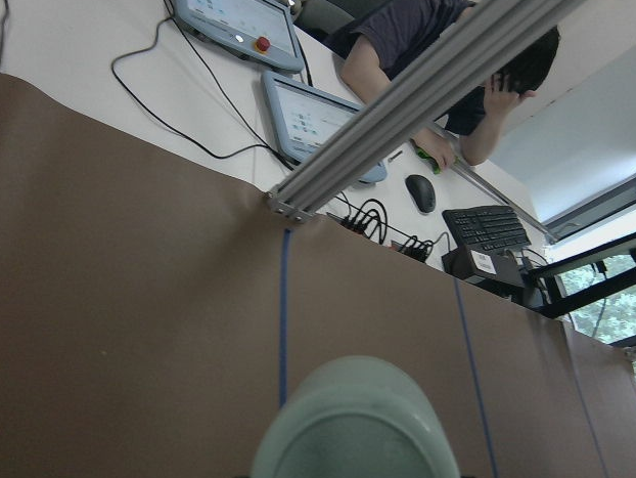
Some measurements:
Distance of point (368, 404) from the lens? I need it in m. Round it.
0.14 meters
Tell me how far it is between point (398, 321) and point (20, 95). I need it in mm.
563 millimeters
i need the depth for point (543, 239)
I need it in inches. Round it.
65 inches
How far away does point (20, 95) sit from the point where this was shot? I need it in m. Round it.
0.50 meters
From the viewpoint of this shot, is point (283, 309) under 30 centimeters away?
no
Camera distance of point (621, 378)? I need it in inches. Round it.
48 inches
